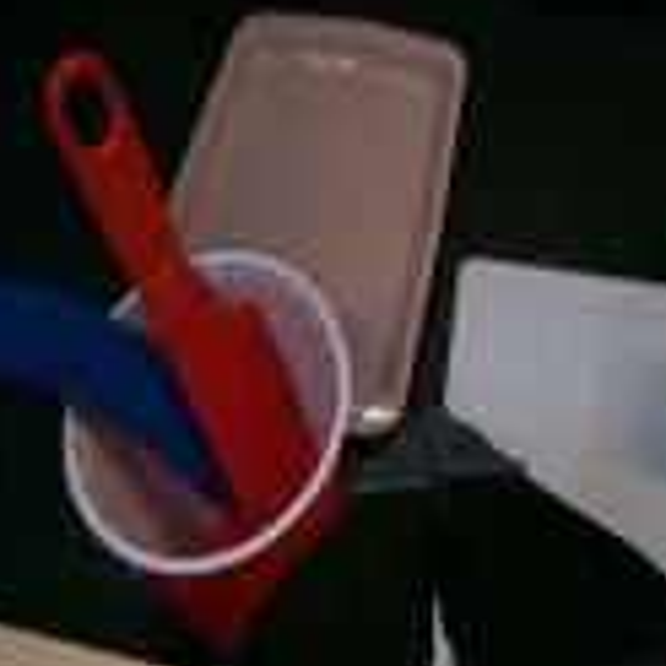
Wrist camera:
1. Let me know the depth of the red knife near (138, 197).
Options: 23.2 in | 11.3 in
11.3 in
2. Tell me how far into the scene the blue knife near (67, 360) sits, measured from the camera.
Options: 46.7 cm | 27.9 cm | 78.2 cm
27.9 cm
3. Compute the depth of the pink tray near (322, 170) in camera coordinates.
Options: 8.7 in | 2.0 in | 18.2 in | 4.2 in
18.2 in
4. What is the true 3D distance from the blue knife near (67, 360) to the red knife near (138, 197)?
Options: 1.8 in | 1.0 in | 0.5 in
1.8 in
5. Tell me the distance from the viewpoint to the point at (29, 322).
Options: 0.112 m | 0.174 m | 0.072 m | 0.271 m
0.271 m
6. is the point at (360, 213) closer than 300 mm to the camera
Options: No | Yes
No
